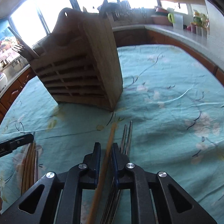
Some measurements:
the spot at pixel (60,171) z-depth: 11 centimetres.
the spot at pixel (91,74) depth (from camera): 12 centimetres.
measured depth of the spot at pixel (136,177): 6 centimetres.
